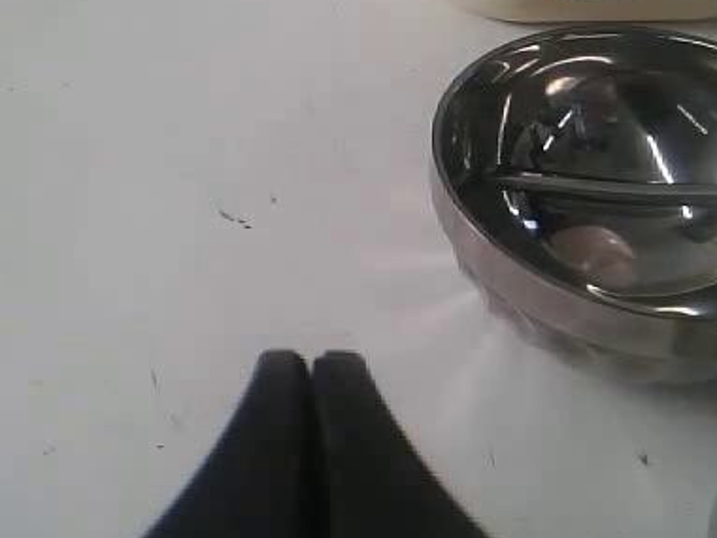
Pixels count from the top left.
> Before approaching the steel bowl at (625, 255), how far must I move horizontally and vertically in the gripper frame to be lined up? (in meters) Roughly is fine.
0.09 meters right, 0.04 meters down.
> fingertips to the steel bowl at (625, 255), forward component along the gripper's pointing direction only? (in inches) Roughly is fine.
6 inches.
